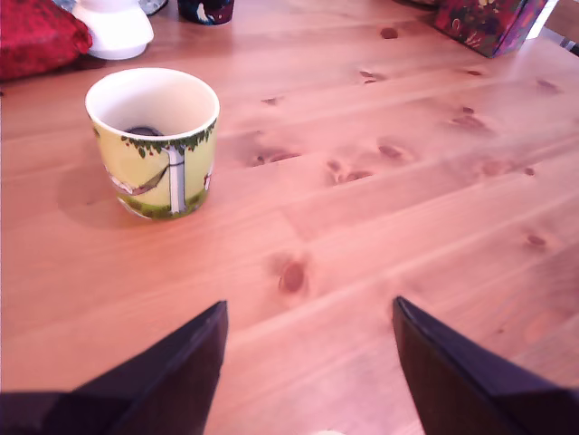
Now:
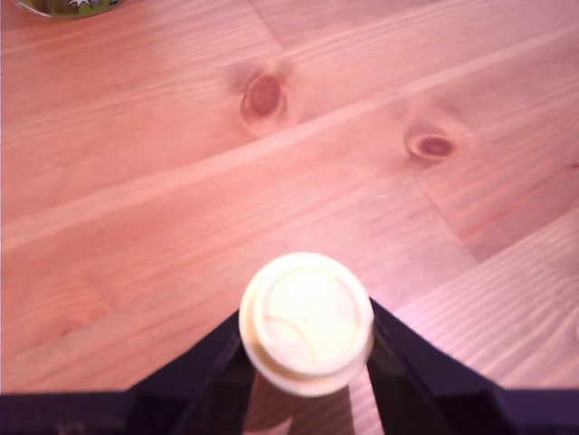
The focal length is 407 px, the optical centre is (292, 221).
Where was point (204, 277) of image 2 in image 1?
[261, 412]
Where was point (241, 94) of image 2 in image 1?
[278, 276]
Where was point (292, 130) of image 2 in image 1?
[313, 302]
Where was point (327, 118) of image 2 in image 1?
[336, 294]
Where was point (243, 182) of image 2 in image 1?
[283, 341]
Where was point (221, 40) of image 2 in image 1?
[263, 236]
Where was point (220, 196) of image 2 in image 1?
[268, 351]
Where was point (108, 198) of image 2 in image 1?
hidden
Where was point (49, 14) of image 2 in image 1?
[150, 217]
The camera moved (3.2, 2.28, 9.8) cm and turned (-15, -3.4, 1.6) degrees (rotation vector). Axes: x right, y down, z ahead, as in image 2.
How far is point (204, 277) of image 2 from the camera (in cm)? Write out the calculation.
Match in image 1: (261, 412)
Lens distortion: small
Corrected for the turn = (261, 412) rotated by (15, 3.4, -1.6) degrees = (290, 294)
Disparity in x = 290 − 204 = 86 px
Pixels from centre = 290 − 292 = -2 px
Depth = (focal length × move right − pixels from centre × move ahead) ÷ disparity = (407 × 3.2 − (-2) × 9.8) ÷ 86 = (1302.4 − (-19.6)) ÷ 86 = 1322 ÷ 86 = 15.4 cm
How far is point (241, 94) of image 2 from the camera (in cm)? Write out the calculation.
Match in image 1: (278, 276)
Lens distortion: small
Corrected for the turn = (278, 276) rotated by (15, 3.4, -1.6) degrees = (302, 169)
Disparity in y = 169 − 94 = 75 px
Pixels from centre = 169 − 221 = -52 px
Depth = (focal length × move down − pixels from centre × move ahead) ÷ disparity = (407 × 2.28 − (-52) × 9.8) ÷ 75 = (927.96 − (-509.6)) ÷ 75 = 1437.56 ÷ 75 = 19.2 cm
